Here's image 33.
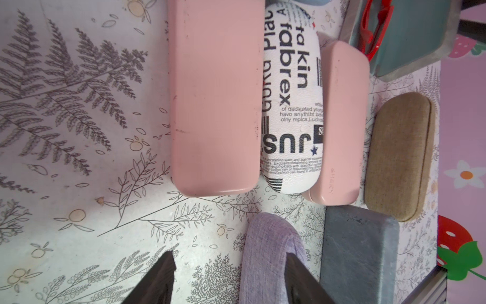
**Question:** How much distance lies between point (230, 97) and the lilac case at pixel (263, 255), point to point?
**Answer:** Somewhere around 4.6 in.

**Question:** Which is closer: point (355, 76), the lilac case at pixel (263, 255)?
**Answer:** The lilac case at pixel (263, 255) is the nearer one.

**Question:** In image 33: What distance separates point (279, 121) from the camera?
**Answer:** 6.1 in or so.

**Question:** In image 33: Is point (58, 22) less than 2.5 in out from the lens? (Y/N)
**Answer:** N

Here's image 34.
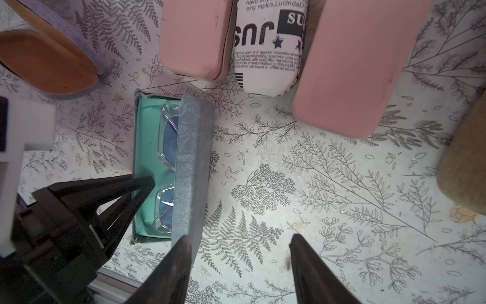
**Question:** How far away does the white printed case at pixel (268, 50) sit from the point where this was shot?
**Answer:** About 5.9 in from the camera.

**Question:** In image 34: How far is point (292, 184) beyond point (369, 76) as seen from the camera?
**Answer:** Point (292, 184) sits 2.2 in further back.

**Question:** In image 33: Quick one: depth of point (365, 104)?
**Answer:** I'd say 8.4 in.

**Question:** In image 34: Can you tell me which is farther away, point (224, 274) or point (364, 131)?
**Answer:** Point (224, 274) is more distant.

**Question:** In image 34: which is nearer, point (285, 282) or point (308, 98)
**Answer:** It looks like point (308, 98) is nearer.

